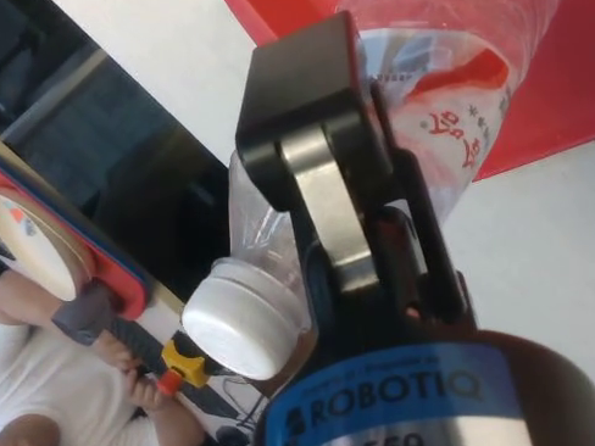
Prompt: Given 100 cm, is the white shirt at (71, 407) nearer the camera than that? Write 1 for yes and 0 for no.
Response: 0

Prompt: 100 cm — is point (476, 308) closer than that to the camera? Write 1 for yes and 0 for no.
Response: 1

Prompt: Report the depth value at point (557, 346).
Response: 59.3 cm

